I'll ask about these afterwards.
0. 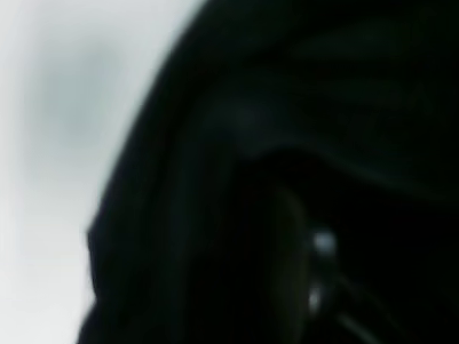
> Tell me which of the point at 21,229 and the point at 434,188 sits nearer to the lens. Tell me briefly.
Closer: the point at 434,188
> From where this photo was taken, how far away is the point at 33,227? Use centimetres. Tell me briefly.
Close to 22 cm.
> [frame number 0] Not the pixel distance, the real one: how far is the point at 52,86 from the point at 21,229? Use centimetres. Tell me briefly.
Straight line: 5 cm.
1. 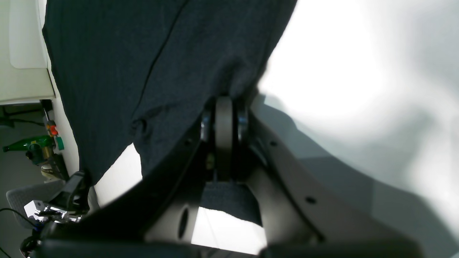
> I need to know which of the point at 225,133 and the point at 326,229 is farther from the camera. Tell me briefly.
Farther: the point at 225,133
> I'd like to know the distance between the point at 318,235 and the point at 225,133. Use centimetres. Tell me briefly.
roughly 6 cm
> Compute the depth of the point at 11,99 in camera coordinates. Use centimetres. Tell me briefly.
It's 59 cm away.
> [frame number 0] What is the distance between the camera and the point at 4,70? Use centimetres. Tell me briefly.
Close to 24 cm.
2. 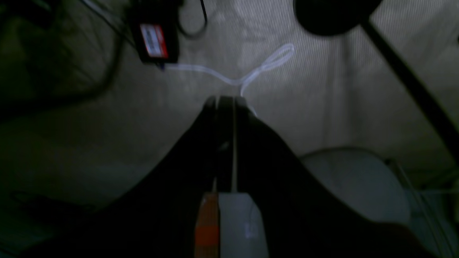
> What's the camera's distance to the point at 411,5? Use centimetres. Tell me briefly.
55 cm from the camera.
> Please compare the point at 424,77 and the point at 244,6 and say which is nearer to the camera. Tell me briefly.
The closer one is the point at 244,6.
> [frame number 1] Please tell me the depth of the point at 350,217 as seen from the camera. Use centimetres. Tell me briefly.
Roughly 5 cm from the viewpoint.
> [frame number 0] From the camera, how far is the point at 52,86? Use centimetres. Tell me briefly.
It's roughly 23 cm from the lens.
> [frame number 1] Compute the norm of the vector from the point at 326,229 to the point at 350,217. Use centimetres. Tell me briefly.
Somewhere around 1 cm.
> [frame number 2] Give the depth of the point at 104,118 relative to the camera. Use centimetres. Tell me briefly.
It's 82 cm away.
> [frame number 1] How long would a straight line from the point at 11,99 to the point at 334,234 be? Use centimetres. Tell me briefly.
I'd say 89 cm.
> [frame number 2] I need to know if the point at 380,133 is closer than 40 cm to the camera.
nope
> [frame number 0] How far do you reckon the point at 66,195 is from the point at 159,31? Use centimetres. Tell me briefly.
Close to 6 cm.
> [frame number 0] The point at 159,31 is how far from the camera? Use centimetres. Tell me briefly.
Depth: 21 cm.
